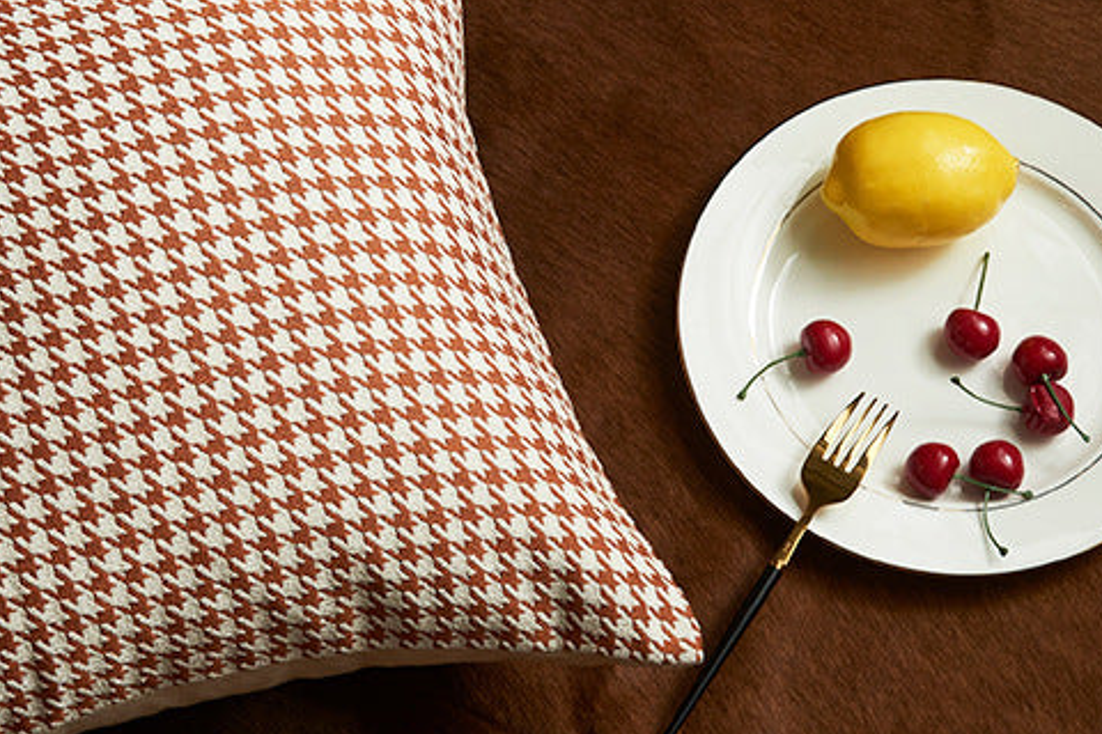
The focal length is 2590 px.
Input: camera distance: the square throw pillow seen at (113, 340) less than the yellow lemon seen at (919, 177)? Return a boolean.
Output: true
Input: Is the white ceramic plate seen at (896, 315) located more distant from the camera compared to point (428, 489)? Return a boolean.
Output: true
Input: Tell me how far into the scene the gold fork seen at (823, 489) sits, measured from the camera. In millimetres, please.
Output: 1245 mm
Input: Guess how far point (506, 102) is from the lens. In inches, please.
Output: 52.6 in
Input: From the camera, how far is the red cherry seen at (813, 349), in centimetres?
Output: 127.3 cm
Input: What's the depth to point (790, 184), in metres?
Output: 1.315 m
